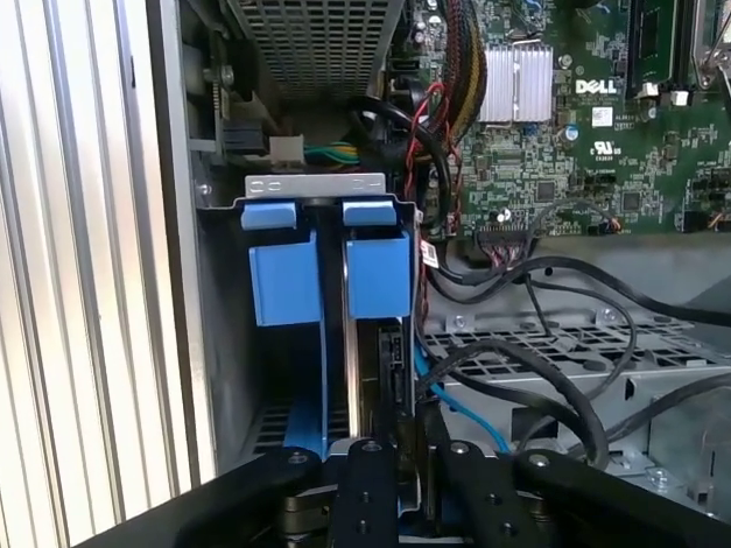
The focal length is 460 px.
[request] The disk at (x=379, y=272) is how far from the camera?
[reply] The disk at (x=379, y=272) sits about 15.0 cm away.
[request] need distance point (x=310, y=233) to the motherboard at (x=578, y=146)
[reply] My estimate is 21.6 cm.
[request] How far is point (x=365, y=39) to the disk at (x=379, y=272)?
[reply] Just about 8.6 cm.
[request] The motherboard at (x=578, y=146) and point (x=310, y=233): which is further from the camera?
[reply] The motherboard at (x=578, y=146) is farther.
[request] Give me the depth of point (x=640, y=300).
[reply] Maybe 29.9 cm.
